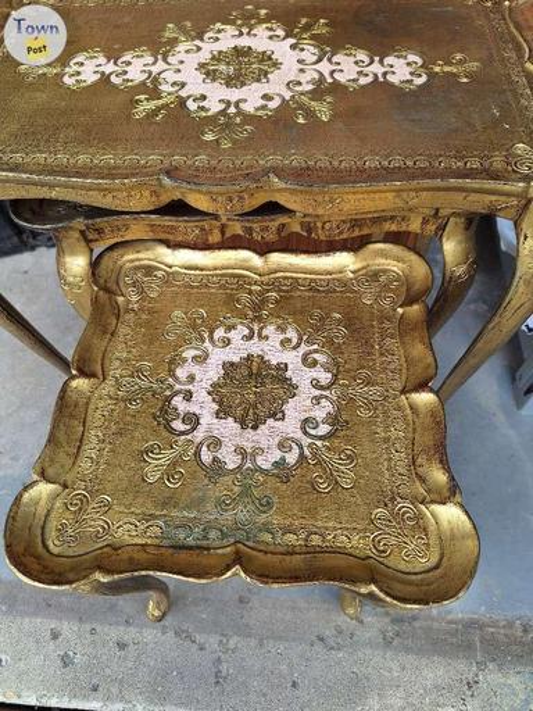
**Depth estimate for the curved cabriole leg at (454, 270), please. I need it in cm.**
79 centimeters

